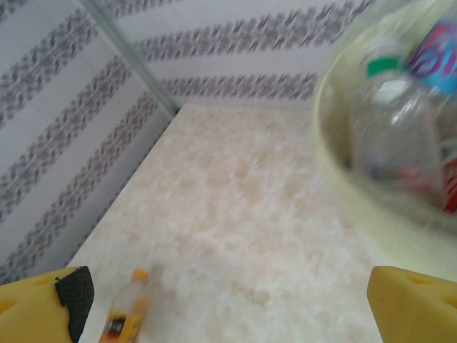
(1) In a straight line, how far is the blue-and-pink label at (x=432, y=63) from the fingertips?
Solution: 26.5 cm
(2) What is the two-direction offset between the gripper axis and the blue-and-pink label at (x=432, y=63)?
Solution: right 17.7 cm, up 5.4 cm
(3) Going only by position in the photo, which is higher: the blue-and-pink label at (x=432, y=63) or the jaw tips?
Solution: the blue-and-pink label at (x=432, y=63)
